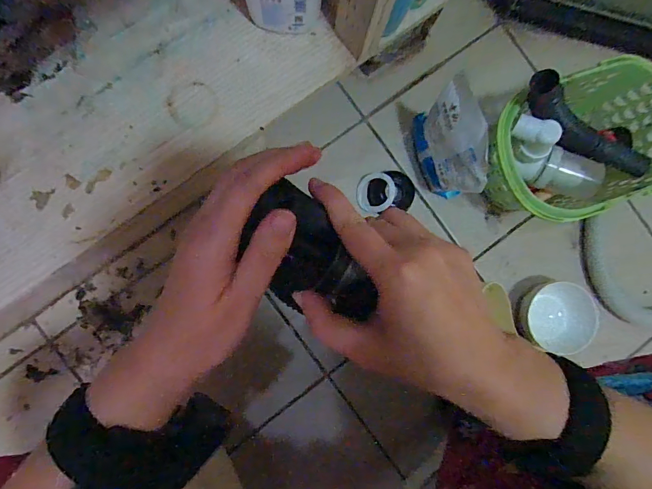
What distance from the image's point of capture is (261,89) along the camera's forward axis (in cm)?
48.3

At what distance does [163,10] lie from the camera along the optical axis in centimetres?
48.1

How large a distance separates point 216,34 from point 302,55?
117 mm

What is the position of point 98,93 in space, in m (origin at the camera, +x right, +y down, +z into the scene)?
(-0.286, -0.190, 0.462)

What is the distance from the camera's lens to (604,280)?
623 mm

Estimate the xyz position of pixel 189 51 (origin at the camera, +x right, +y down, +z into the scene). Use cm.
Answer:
(-17.9, -25.3, 48.2)

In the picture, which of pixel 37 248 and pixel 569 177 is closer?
pixel 37 248

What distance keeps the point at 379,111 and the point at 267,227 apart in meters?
0.506

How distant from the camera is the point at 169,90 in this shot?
47.3 centimetres

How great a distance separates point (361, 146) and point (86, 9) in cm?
42.5

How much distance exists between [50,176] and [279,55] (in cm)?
32.4

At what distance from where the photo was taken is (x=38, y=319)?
1.796 ft

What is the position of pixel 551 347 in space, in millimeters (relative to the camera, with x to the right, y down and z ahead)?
(376, 172, 613)

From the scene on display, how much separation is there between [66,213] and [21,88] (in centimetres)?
16.8

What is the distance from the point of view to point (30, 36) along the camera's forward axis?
1.519 feet

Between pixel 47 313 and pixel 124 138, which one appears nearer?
pixel 124 138

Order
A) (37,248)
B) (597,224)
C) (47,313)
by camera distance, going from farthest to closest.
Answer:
(597,224) → (47,313) → (37,248)

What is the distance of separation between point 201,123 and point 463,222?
440 millimetres

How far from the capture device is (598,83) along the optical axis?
54.8cm

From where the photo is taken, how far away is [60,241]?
450 millimetres

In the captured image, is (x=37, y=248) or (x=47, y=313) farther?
(x=47, y=313)

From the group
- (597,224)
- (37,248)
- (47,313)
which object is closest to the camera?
(37,248)

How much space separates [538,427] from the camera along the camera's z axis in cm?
19.3
